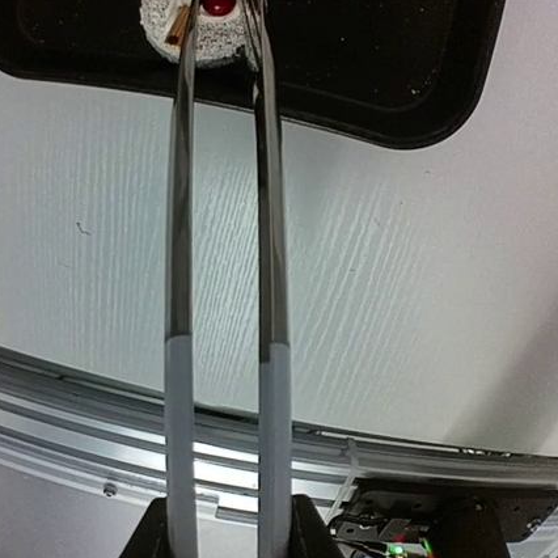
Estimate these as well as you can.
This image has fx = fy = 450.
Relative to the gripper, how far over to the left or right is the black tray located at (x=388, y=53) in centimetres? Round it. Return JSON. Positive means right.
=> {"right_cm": 7}
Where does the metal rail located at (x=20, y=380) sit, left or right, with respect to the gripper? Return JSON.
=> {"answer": "left"}
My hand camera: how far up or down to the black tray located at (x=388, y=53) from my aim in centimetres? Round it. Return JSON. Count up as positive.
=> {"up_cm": 11}
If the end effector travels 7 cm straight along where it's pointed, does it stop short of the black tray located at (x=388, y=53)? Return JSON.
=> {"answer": true}
